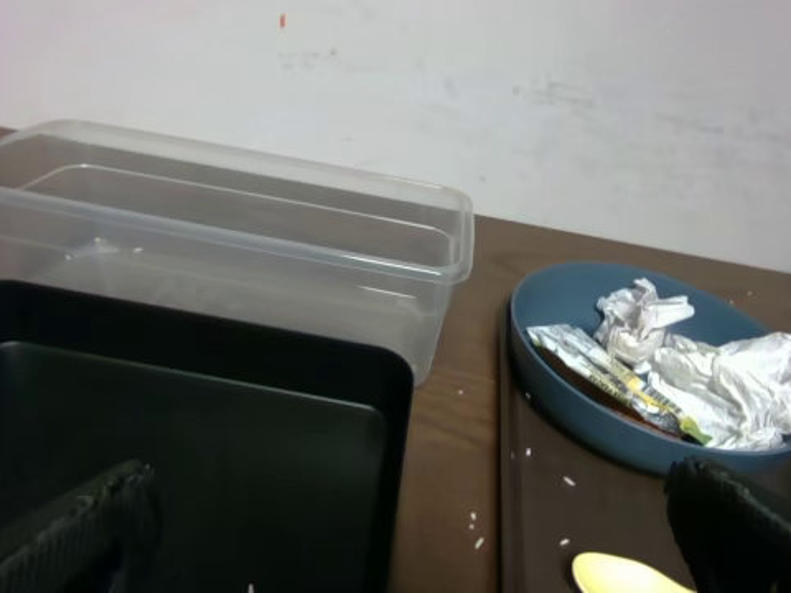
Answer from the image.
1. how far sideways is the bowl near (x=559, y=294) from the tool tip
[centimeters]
right 11.9
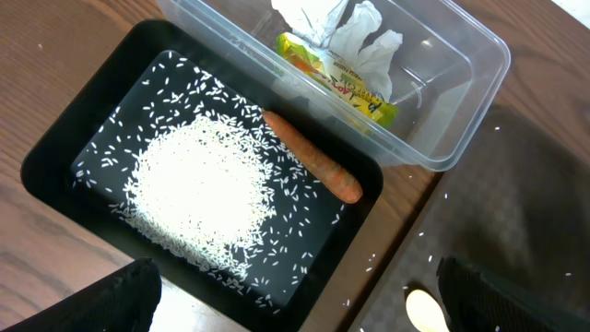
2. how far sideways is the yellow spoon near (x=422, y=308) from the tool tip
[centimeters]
right 13.0
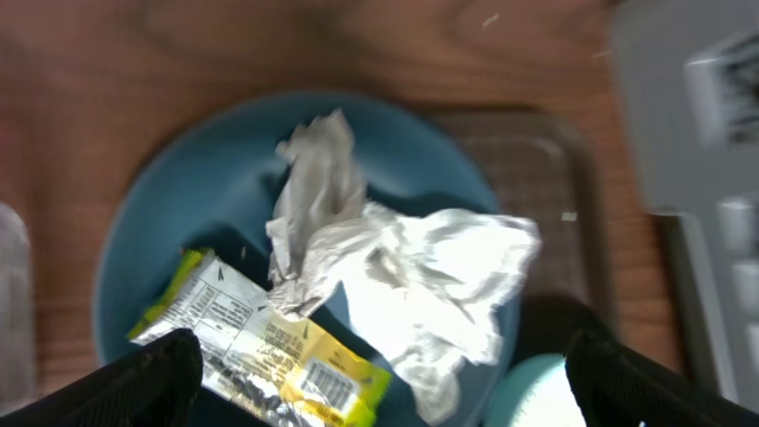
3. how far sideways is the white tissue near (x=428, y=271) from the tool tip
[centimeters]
right 2.5
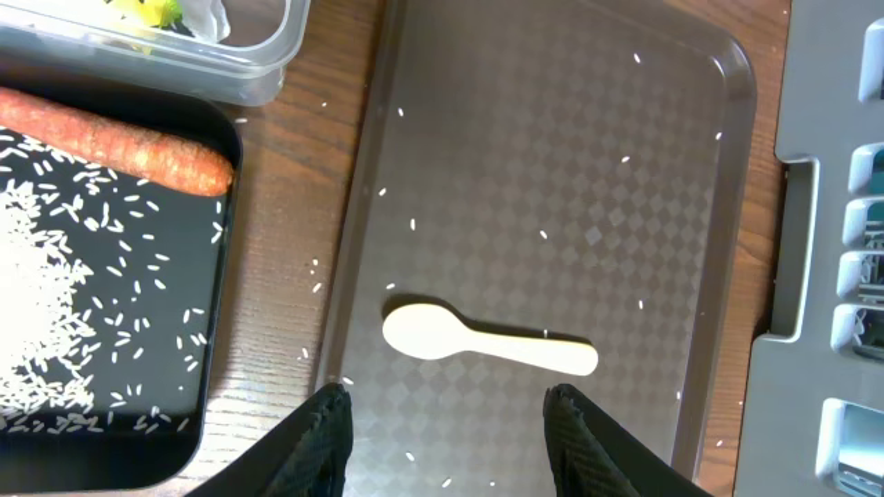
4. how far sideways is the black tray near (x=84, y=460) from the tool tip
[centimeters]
left 18.0
